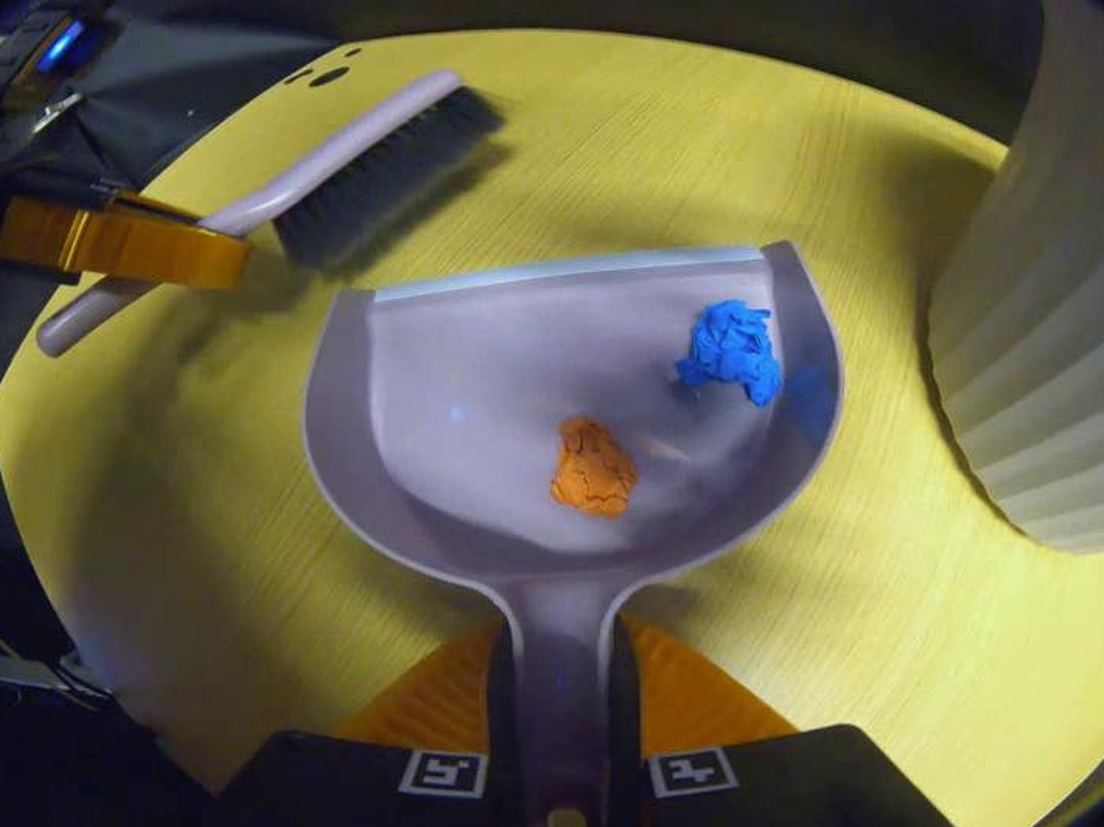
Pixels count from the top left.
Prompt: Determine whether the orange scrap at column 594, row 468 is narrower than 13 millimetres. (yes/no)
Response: No.

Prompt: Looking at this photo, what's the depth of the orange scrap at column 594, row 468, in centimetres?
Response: Relative to the camera, the orange scrap at column 594, row 468 sits at a depth of 17.1 centimetres.

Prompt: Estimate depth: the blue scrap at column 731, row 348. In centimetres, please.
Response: The blue scrap at column 731, row 348 appears at a camera distance of 17.1 centimetres.

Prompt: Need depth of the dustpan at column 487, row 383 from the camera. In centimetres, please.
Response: The distance between the lens and the dustpan at column 487, row 383 is 18.7 centimetres.

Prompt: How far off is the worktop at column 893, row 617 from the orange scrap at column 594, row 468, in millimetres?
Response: The distance of the orange scrap at column 594, row 468 from the worktop at column 893, row 617 is about 132 millimetres.

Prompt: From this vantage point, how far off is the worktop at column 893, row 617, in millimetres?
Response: In camera coordinates, the worktop at column 893, row 617 has a depth of 137 millimetres.

